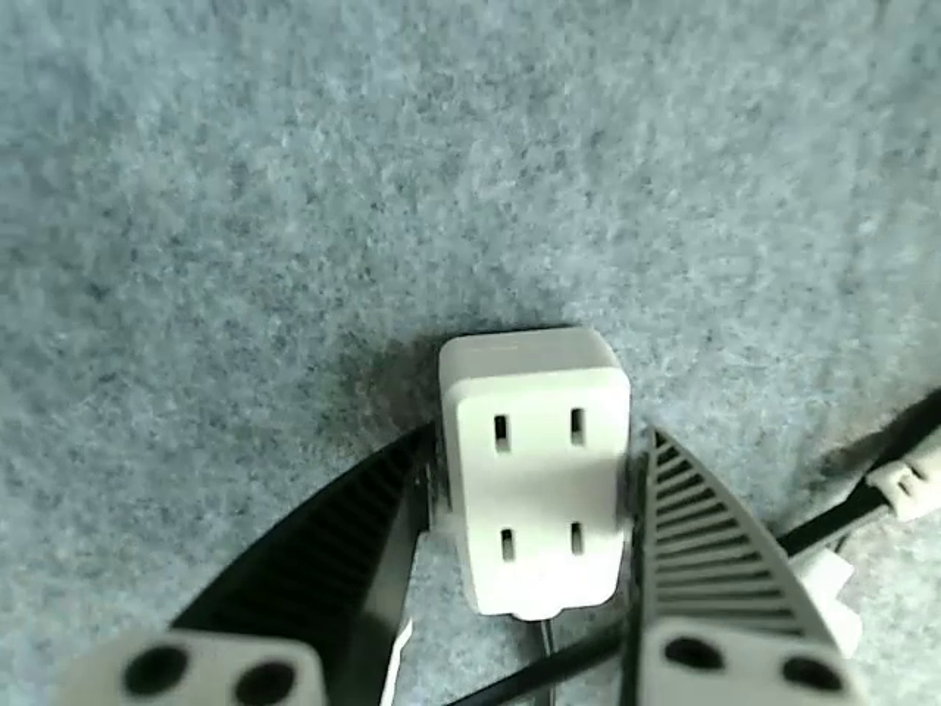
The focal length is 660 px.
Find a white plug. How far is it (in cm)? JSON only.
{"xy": [534, 400], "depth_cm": 10.3}
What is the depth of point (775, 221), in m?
0.117
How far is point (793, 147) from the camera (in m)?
0.113
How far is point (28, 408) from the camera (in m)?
0.120
